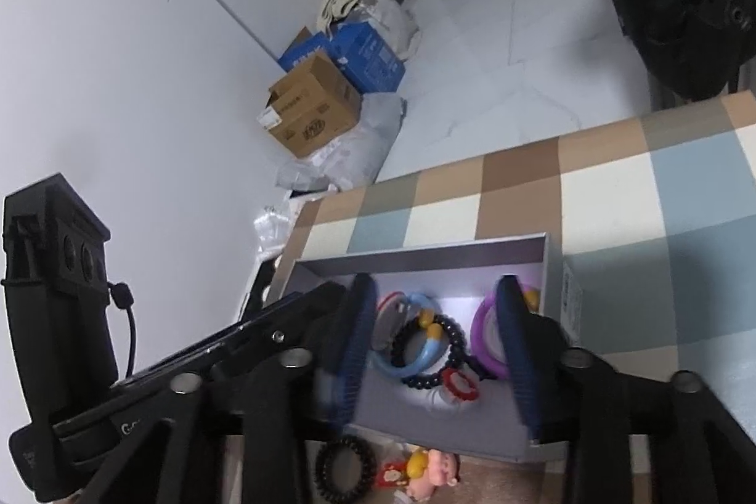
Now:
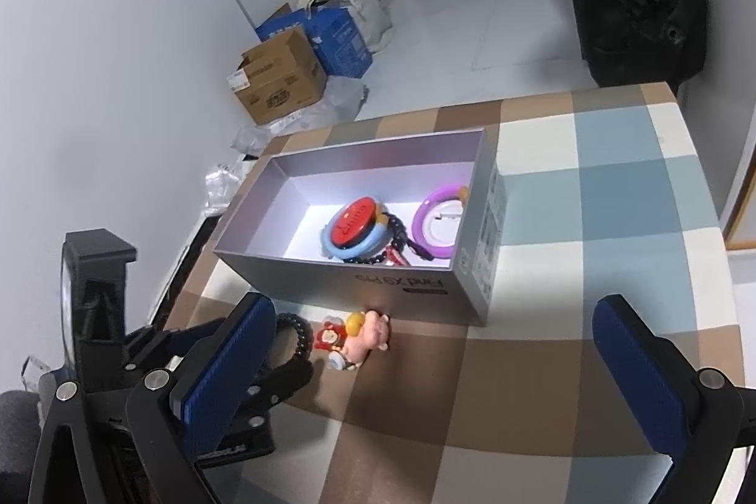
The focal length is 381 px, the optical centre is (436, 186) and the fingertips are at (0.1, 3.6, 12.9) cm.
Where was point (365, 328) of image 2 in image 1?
[429, 470]
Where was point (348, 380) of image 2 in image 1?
out of view
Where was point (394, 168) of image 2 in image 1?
[441, 270]
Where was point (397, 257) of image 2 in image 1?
[456, 379]
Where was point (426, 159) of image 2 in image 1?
[481, 262]
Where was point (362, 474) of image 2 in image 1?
out of view
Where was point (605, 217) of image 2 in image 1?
[702, 308]
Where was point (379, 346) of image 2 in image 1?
[448, 483]
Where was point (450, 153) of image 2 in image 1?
[510, 256]
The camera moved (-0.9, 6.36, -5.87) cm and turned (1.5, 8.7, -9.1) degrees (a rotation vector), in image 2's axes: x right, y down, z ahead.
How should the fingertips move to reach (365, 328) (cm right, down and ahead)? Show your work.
In image 1: (429, 470)
Lens distortion: too large to triangulate
Depth by eye ≈ 20.5 cm
Right of the camera ≈ -4.1 cm
Down from the camera ≈ 8.1 cm
From the fingertips = (right, down, depth) - fingertips = (-4.1, 8.1, 20.5) - (0.1, 3.6, 12.9) = (-4.2, 4.5, 7.6) cm
Between the fingers? no
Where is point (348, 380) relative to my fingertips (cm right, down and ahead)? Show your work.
In image 1: out of view, so can't triangulate
Depth by eye ≈ 20.4 cm
Right of the camera ≈ -5.3 cm
Down from the camera ≈ 11.7 cm
From the fingertips = (right, down, depth) - fingertips = (-5.3, 11.7, 20.4) - (0.1, 3.6, 12.9) = (-5.4, 8.1, 7.5) cm
Between the fingers? no
